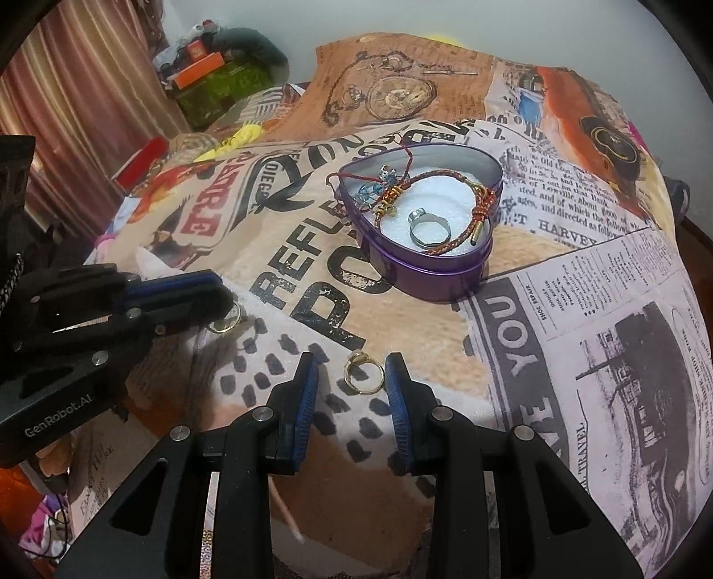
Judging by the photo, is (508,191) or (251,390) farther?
(508,191)

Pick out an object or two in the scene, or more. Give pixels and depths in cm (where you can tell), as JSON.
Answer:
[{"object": "printed bedspread", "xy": [579, 312], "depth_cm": 10.8}, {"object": "purple heart tin", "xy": [428, 272], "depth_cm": 12.2}, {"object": "loose gold ring", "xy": [363, 379]}, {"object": "red-gold cord bracelet", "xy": [464, 214]}, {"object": "silver ring", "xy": [428, 230]}]

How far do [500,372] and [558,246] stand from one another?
0.095 m

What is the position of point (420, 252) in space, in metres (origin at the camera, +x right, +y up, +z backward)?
(0.032, 0.018, -0.117)

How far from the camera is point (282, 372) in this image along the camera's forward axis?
123 mm

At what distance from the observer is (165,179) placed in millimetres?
301

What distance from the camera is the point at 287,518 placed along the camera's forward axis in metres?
0.080

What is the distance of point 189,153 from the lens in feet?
2.343

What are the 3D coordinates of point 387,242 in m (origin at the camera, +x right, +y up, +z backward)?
(0.018, 0.024, -0.124)

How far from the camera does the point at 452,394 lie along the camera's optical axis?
106 mm

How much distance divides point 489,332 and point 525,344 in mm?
19

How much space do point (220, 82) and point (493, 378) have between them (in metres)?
1.660

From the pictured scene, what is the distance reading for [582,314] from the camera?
0.107 metres

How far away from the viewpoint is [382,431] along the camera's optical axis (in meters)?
0.105

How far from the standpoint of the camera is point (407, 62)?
1.273 feet

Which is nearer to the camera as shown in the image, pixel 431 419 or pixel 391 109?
pixel 431 419

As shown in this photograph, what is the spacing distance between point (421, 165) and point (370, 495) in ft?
0.592

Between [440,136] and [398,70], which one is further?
[398,70]
